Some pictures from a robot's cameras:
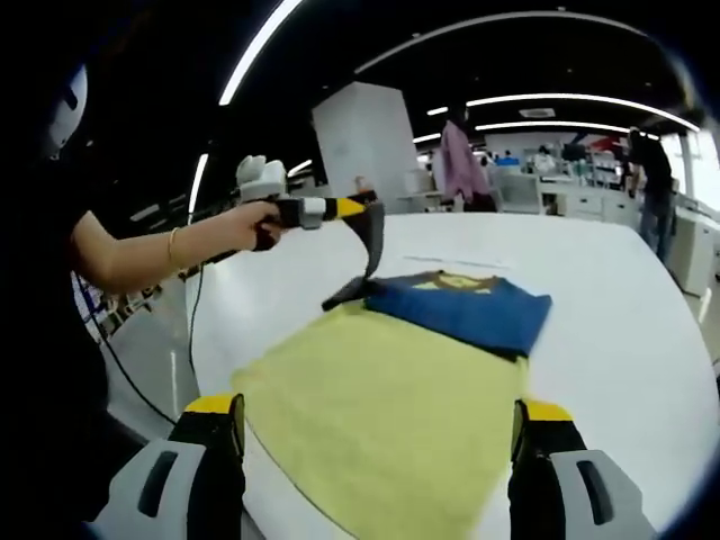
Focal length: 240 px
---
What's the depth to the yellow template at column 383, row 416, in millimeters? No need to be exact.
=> 212 mm
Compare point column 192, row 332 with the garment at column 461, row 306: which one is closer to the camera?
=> The garment at column 461, row 306
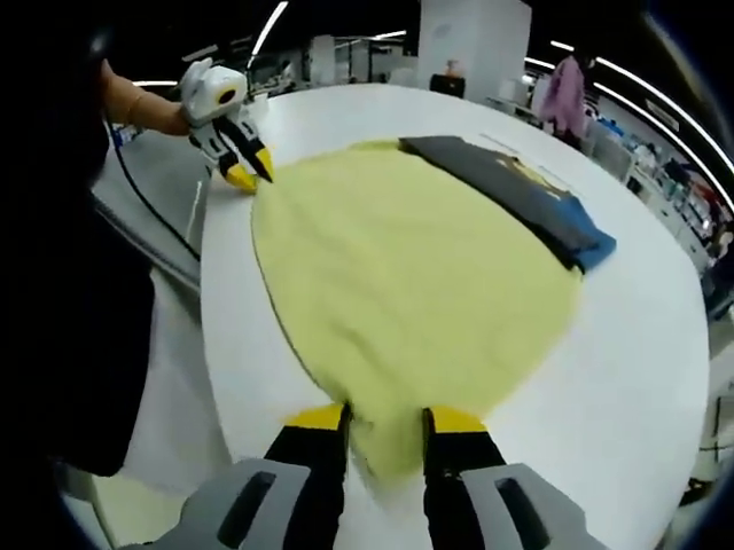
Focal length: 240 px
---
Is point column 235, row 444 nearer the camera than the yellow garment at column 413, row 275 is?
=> Yes
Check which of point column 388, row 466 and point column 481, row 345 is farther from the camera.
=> Point column 481, row 345
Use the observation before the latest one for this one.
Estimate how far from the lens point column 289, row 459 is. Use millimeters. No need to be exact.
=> 179 mm
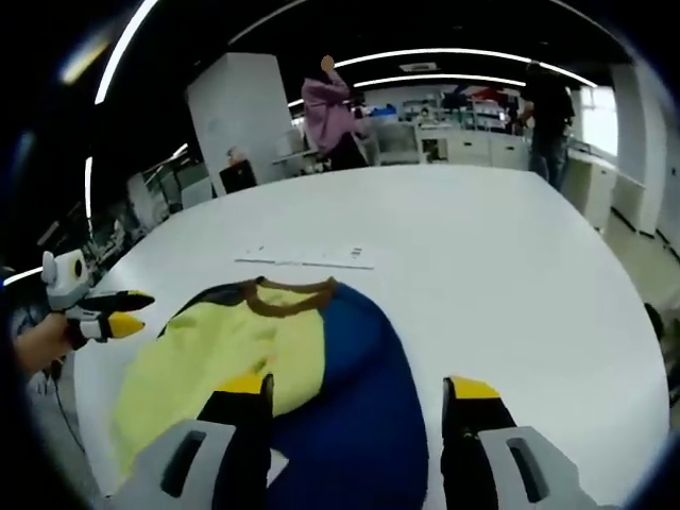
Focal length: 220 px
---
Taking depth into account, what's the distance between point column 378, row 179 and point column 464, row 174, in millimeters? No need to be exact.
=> 271 mm
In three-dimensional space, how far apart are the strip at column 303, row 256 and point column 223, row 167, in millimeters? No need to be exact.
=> 2918 mm
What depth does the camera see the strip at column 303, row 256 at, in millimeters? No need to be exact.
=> 360 mm
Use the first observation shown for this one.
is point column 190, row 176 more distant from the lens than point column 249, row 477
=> Yes
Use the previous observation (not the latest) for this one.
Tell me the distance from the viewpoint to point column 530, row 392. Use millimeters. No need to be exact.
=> 115 mm
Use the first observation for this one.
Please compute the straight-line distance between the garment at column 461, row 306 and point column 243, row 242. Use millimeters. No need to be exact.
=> 328 mm
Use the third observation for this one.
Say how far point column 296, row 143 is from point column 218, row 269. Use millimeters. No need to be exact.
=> 2290 mm
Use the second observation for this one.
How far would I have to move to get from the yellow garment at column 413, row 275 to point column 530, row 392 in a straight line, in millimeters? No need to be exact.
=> 110 mm
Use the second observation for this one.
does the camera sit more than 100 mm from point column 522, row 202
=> Yes
